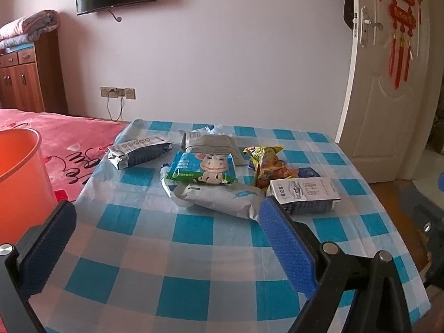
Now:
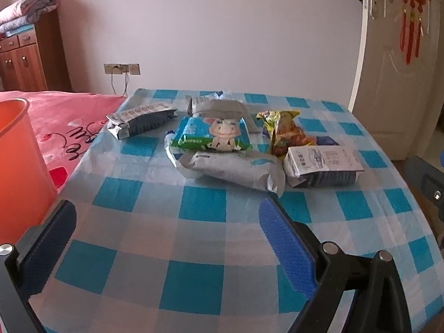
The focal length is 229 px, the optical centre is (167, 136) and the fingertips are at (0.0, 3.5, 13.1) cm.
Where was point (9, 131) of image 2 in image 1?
[25, 163]
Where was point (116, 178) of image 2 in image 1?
[117, 204]
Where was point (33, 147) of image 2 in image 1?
[44, 176]
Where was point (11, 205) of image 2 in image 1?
[25, 227]
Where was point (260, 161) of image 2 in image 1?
[244, 193]
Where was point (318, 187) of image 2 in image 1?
[296, 214]
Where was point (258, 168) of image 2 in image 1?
[242, 199]
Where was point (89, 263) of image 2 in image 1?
[94, 278]
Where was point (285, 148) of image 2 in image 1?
[268, 181]
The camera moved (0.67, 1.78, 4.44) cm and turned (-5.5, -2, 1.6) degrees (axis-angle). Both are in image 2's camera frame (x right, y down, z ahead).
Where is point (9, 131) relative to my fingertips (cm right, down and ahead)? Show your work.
Match in image 1: (25, 163)
Lens distortion: too large to triangulate
Depth ≈ 19.9 cm
Right of the camera ≈ -16.7 cm
Down from the camera ≈ -0.6 cm
From the fingertips = (right, down, depth) - fingertips = (-16.7, -0.6, 19.9) - (0.0, 3.5, 13.1) = (-16.7, -4.1, 6.8) cm
Between the fingers? no
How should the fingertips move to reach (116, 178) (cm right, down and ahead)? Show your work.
Match in image 1: (117, 204)
Lens distortion: too large to triangulate
Depth ≈ 31.6 cm
Right of the camera = (x - centre x) × depth / focal length = (116 - 167) × 31.6 / 229 = -7.0 cm
Down from the camera = (y - centre y) × depth / focal length = (178 - 136) × 31.6 / 229 = 5.8 cm
From the fingertips = (right, down, depth) - fingertips = (-7.0, 5.8, 31.6) - (0.0, 3.5, 13.1) = (-7.0, 2.3, 18.5) cm
Between the fingers? no
